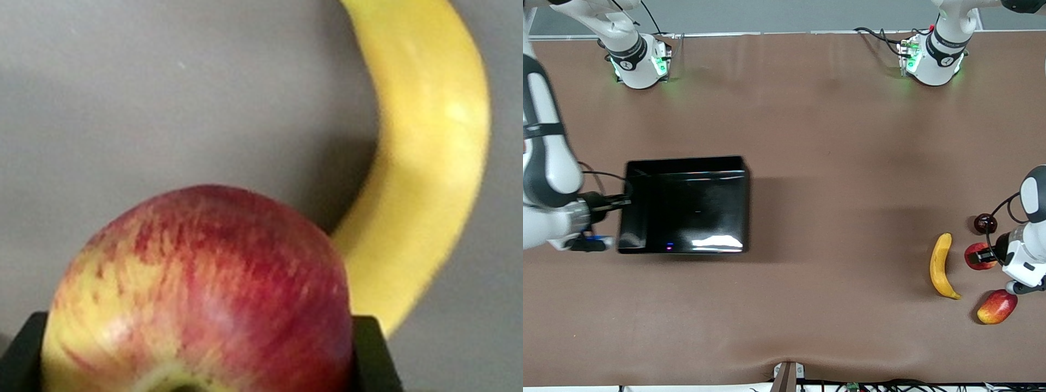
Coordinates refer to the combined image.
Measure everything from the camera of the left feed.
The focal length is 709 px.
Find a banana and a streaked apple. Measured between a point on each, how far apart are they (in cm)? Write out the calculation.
Banana: at (421, 132), depth ≈ 24.0 cm
Streaked apple: at (196, 296), depth ≈ 12.8 cm
Gap across the image ≈ 7.3 cm
Depth gap = 24.0 - 12.8 = 11.2 cm
Distance = √(gap across the image² + depth gap²) = √(7.3² + 11.2²) = 13.4 cm
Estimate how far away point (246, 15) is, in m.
0.270
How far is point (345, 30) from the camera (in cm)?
27.2
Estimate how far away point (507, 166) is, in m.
0.284
